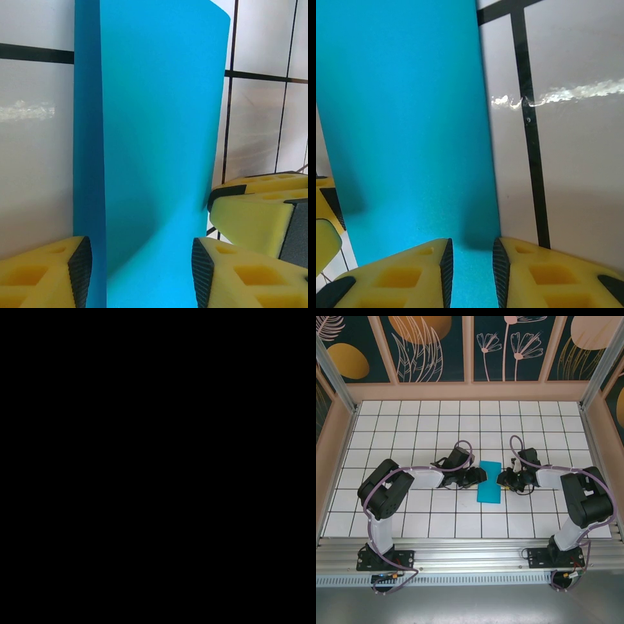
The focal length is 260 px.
**Question:** From this vantage point, how far off is the paper at (x=152, y=128) in m?
**Answer:** 0.106 metres

**Question:** What's the distance from my viewpoint to the spot at (x=234, y=227) in m?
**Answer:** 0.133 metres

**Question:** Find the distance between the spot at (x=234, y=240) and the camera. (Unit: m)
**Answer:** 0.132 metres

**Question:** Does the spot at (x=297, y=146) fall at a range of less than 0.4 metres from the camera? Answer yes or no.
**Answer:** yes

